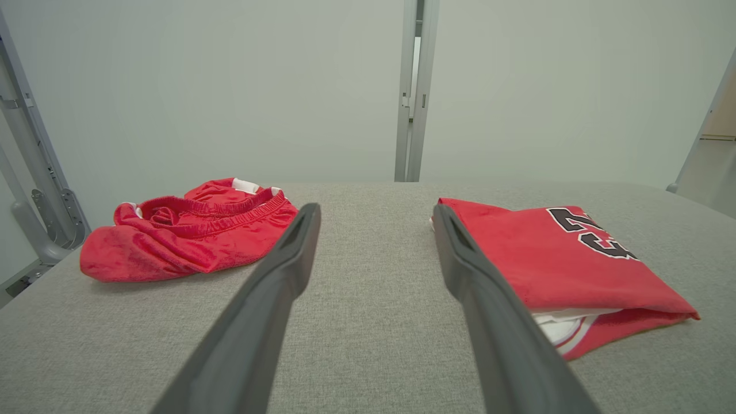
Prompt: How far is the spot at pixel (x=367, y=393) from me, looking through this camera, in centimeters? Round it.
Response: 20 centimeters

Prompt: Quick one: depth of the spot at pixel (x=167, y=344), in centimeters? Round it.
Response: 23 centimeters

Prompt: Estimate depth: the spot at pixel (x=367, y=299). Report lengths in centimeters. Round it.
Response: 27 centimeters

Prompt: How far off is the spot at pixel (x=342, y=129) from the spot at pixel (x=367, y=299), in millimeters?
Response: 608 millimeters

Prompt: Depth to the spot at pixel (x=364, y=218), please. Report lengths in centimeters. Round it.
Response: 40 centimeters

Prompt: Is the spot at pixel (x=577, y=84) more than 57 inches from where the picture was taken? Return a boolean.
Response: false

